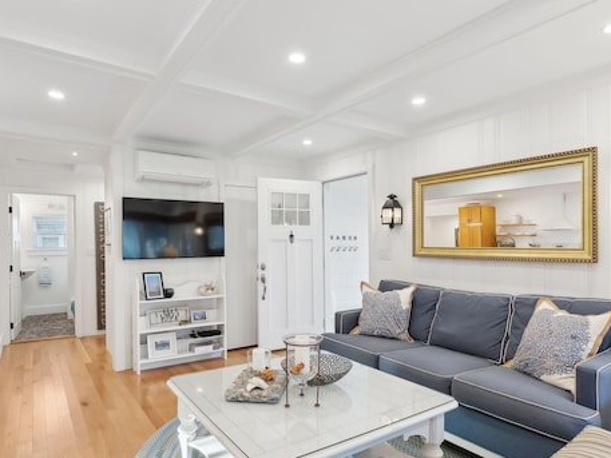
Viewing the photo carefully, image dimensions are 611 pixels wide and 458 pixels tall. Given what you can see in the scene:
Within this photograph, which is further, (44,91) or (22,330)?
(22,330)

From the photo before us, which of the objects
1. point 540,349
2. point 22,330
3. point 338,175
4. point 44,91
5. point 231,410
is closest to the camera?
point 231,410

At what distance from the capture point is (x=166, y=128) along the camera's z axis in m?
3.98

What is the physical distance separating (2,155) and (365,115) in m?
3.89

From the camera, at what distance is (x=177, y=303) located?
180 inches

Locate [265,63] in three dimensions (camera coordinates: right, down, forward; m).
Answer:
(-0.25, -1.04, 2.62)

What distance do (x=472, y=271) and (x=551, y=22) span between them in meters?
1.97

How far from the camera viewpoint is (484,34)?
7.14ft

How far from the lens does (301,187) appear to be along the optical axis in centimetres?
491

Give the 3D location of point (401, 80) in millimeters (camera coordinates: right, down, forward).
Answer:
(614, -943, 2653)

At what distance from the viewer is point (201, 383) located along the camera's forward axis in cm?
224

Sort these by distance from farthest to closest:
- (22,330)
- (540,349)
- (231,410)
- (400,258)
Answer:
(22,330) → (400,258) → (540,349) → (231,410)

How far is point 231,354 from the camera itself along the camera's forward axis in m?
4.72

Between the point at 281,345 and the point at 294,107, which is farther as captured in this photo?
the point at 281,345

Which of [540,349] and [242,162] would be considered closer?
[540,349]

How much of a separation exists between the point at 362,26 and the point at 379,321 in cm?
227

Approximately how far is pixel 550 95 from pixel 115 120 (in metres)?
3.50

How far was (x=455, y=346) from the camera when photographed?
3.07 metres

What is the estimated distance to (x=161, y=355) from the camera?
4.17m

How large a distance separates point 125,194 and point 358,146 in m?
2.54

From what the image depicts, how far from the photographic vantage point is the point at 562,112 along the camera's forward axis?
9.57 feet

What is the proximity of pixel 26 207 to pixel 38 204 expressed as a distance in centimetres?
20

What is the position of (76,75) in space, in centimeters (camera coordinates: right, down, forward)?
(-150, -100, 272)
